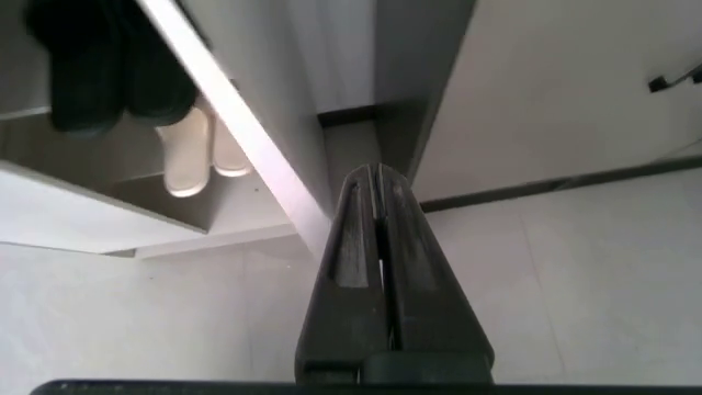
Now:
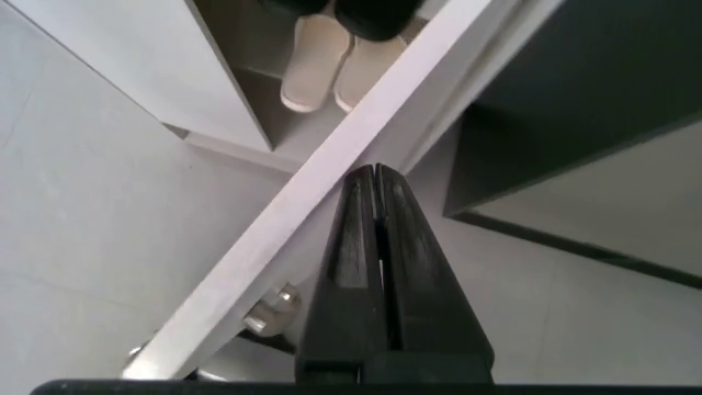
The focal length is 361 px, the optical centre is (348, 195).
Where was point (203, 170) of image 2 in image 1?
[164, 275]
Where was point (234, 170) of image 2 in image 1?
[191, 262]
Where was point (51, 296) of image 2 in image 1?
out of view
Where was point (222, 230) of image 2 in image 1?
[202, 323]
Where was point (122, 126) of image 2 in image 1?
[77, 269]
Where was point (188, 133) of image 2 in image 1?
[135, 250]
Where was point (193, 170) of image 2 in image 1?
[155, 279]
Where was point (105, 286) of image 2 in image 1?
out of view
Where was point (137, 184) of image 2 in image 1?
[110, 316]
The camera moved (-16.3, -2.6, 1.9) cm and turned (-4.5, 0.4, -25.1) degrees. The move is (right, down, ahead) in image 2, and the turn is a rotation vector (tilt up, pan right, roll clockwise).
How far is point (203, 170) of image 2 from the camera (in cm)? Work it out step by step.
Same point in image 1: (164, 275)
Lens distortion: small
Corrected for the turn = (164, 275) rotated by (4.5, -0.4, 25.1) degrees = (151, 161)
Disparity in x = 151 - 203 = -52 px
Pixels from centre = 151 - 348 = -197 px
Depth = (focal length * move right - pixels from centre * move ahead) / disparity = (361 * (-16.3) - (-197) * 1.9) / (-52) = (-5884.3 - (-374.3)) / (-52) = -5510 / (-52) = 106.0 cm
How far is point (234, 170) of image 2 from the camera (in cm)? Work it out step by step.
Same point in image 1: (191, 262)
Lens distortion: small
Corrected for the turn = (191, 262) rotated by (4.5, -0.4, 25.1) degrees = (181, 161)
Disparity in x = 181 - 234 = -53 px
Pixels from centre = 181 - 348 = -167 px
Depth = (focal length * move right - pixels from centre * move ahead) / disparity = (361 * (-16.3) - (-167) * 1.9) / (-53) = (-5884.3 - (-317.3)) / (-53) = -5567 / (-53) = 105.0 cm
